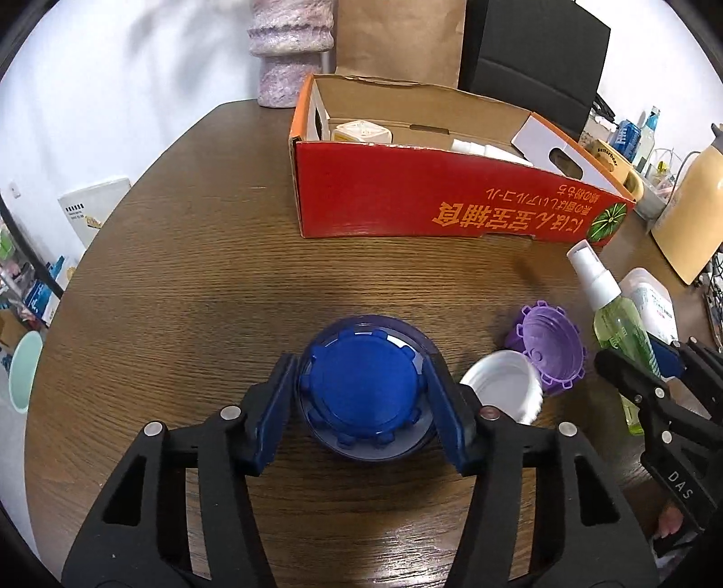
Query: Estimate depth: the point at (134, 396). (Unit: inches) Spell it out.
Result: Four inches
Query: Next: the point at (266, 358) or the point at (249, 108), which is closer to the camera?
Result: The point at (266, 358)
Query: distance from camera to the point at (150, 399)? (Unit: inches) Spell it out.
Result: Four inches
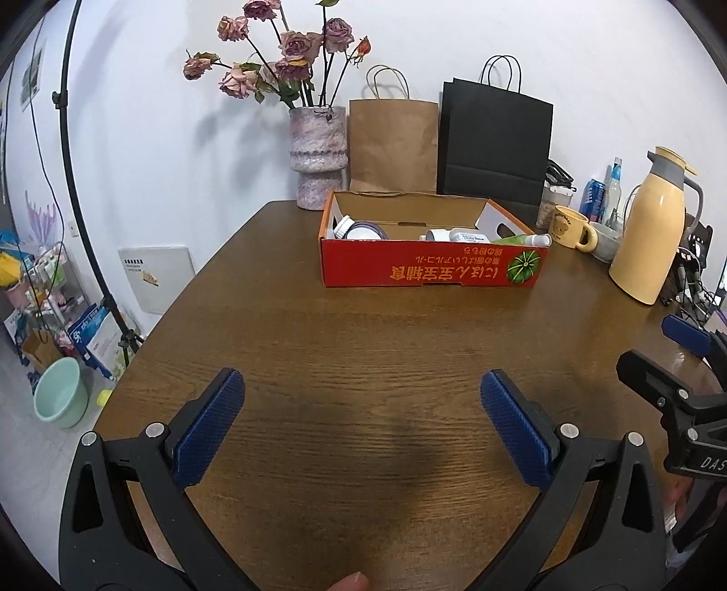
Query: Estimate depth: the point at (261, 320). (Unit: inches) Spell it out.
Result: Twelve inches
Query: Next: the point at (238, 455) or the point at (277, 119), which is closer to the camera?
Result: The point at (238, 455)
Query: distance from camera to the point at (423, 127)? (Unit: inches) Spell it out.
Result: Twenty-one inches
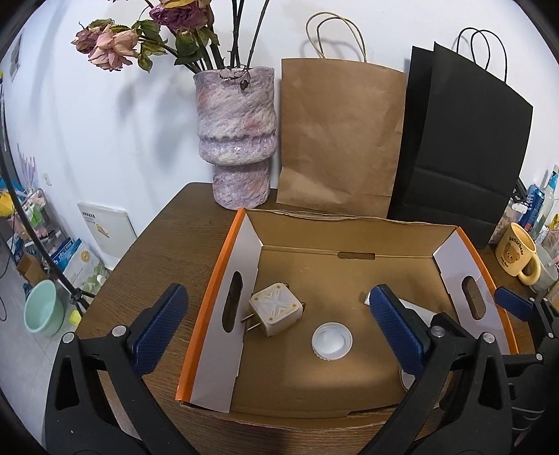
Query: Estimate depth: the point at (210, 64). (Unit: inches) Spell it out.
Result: Nine inches
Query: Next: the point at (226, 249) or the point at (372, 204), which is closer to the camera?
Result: The point at (226, 249)
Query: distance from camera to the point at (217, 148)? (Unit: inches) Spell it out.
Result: Twelve inches
